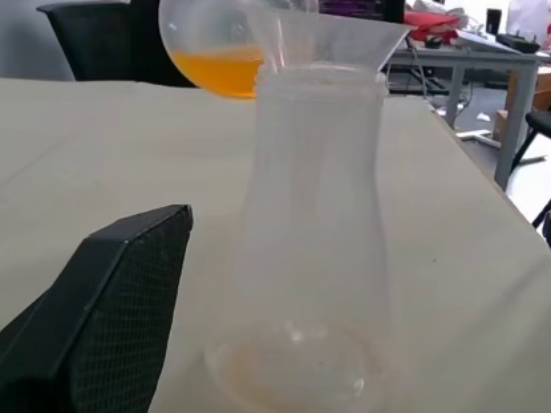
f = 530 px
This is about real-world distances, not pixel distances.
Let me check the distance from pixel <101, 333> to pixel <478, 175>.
~470 mm
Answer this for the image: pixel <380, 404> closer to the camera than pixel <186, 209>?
no
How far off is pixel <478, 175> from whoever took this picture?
That's 482 mm.
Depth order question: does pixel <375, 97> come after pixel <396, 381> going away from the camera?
no
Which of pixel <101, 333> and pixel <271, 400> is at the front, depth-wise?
Pixel <101, 333>, by the look of it.
